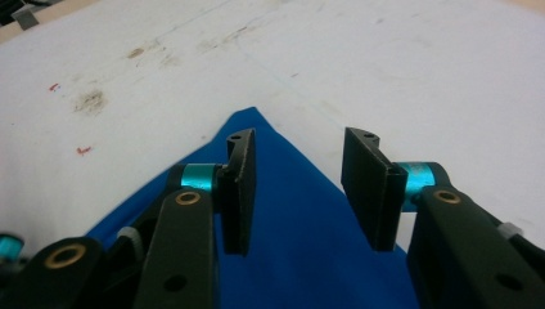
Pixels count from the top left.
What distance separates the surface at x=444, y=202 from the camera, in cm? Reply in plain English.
The range from the camera to the surface at x=444, y=202 is 6.9 centimetres.
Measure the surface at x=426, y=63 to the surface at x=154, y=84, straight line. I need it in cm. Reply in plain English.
The 3D distance between the surface at x=426, y=63 and the surface at x=154, y=84 comes to 22.0 centimetres.
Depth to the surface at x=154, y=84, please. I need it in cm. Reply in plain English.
Along the camera's viewing axis, the surface at x=154, y=84 is 23.9 centimetres out.
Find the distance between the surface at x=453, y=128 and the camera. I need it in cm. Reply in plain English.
The camera is separated from the surface at x=453, y=128 by 17.7 centimetres.
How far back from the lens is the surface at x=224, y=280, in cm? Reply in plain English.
In camera coordinates, the surface at x=224, y=280 has a depth of 14.1 centimetres.
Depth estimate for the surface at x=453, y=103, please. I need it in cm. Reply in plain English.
From the viewpoint of this photo, the surface at x=453, y=103 is 18.7 centimetres away.
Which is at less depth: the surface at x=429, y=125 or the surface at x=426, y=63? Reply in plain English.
Of the two, the surface at x=429, y=125 and the surface at x=426, y=63, the one nearest the camera is the surface at x=429, y=125.
